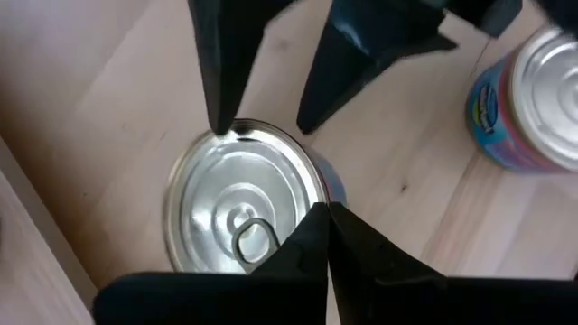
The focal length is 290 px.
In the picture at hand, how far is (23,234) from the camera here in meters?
0.131

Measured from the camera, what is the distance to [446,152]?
192 mm

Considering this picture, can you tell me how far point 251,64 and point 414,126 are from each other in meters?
0.131

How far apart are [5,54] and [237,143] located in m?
0.169

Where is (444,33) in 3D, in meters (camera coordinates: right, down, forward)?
(0.106, -0.092, 0.201)

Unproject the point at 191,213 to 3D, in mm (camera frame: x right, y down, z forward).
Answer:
(-52, 25, 151)

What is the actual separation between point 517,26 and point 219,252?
0.250 metres

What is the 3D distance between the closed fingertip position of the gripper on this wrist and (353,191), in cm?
8.1

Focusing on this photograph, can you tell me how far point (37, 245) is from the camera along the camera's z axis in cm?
13.1

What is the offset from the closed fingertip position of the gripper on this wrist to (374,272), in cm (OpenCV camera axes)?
(0.6, 0.2, -5.1)

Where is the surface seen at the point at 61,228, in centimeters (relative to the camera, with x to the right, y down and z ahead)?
(-13.9, 3.8, 17.4)

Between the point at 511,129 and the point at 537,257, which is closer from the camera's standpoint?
the point at 511,129

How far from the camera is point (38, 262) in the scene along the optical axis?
0.428 feet

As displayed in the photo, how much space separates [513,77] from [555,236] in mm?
113

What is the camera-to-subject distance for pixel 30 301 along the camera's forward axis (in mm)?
128

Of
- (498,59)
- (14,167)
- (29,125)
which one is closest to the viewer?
(14,167)

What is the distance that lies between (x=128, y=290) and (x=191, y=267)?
12.1cm

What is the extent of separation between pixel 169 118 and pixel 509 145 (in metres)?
0.205

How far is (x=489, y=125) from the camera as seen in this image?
0.173m

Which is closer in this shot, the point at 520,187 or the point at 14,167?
the point at 14,167

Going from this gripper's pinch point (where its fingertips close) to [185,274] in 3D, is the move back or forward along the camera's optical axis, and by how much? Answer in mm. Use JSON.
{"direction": "back", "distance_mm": 74}

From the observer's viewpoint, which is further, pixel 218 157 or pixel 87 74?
pixel 87 74

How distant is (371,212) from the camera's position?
0.606 feet

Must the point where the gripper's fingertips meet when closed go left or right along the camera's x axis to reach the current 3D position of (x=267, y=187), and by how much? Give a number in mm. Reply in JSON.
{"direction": "left", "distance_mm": 23}

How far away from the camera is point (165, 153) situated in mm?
182

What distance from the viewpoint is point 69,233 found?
0.572ft

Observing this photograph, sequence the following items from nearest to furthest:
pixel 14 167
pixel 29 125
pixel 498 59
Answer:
pixel 14 167 < pixel 29 125 < pixel 498 59
